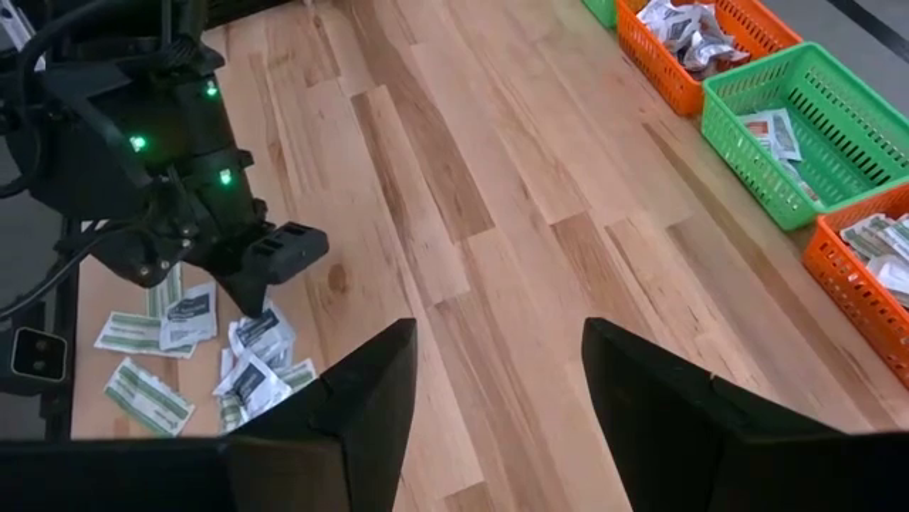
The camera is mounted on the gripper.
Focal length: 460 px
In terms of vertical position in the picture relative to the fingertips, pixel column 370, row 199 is further up.
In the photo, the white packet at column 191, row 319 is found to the left of the gripper.
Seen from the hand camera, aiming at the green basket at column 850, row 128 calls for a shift up.
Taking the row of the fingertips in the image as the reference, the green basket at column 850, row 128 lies above it.
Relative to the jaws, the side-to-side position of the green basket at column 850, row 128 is 323 millimetres right.
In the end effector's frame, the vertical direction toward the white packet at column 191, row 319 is down.
